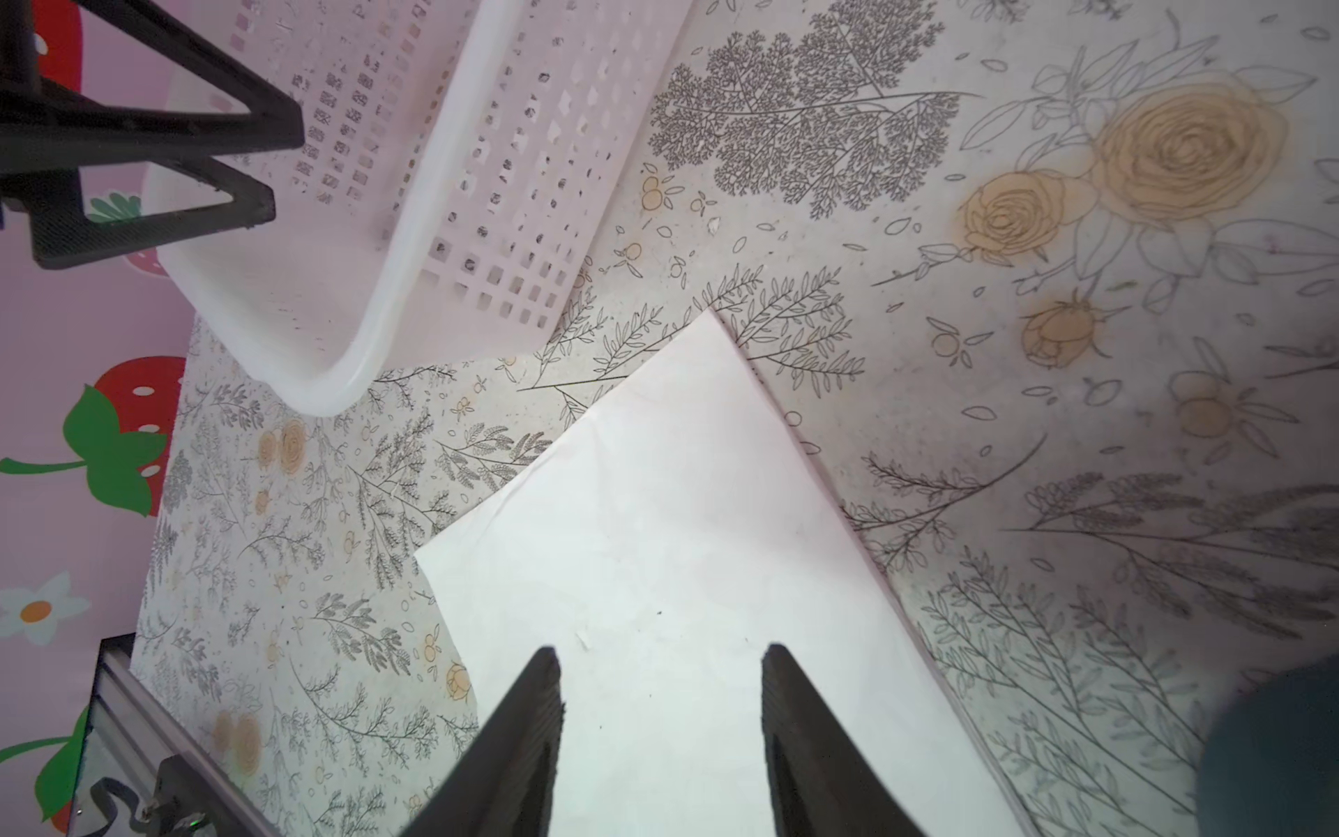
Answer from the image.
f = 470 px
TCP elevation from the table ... 9 cm
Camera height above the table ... 18 cm
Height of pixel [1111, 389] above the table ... 0 cm
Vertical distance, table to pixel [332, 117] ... 5 cm
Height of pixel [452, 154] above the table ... 10 cm
